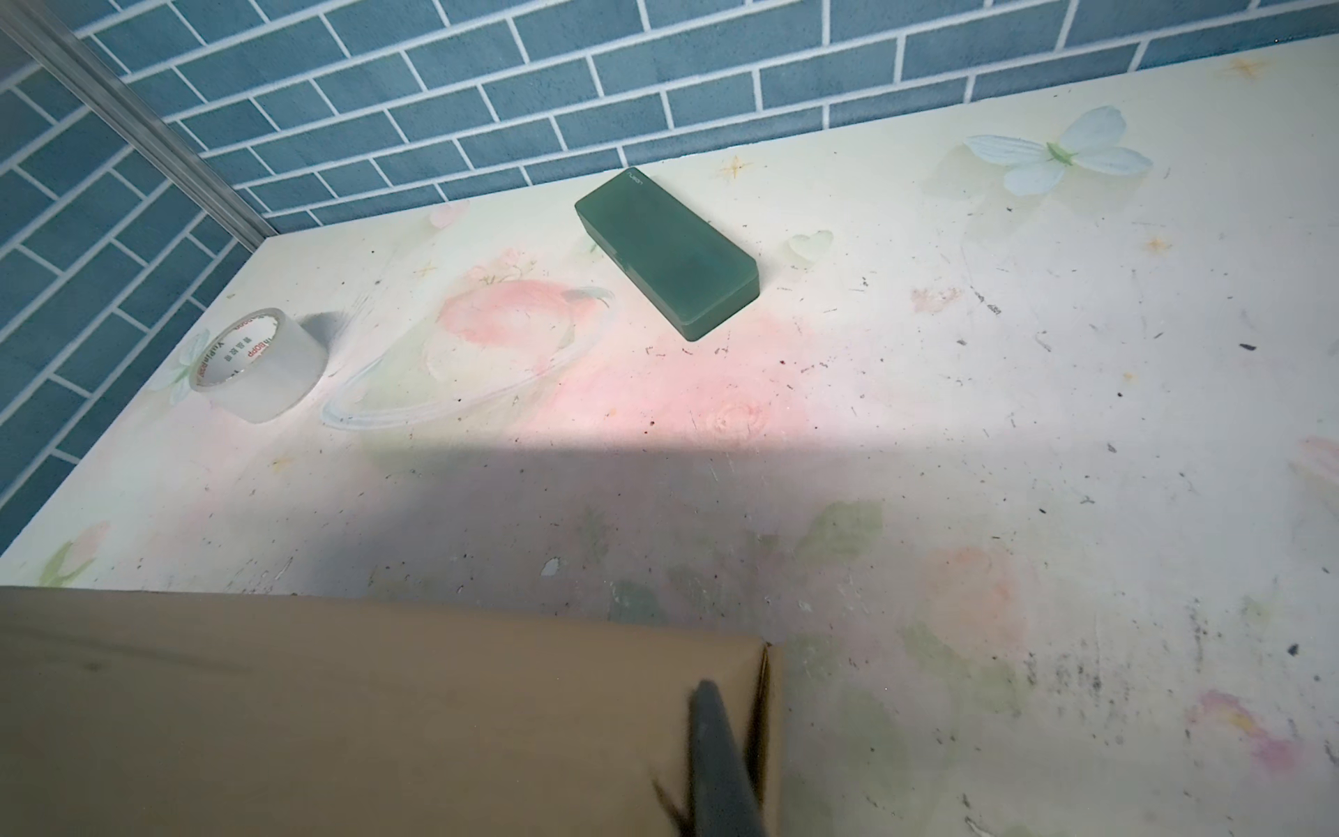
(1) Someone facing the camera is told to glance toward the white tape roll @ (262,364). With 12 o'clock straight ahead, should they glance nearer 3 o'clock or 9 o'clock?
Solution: 3 o'clock
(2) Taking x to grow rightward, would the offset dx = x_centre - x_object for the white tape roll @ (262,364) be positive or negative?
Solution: positive
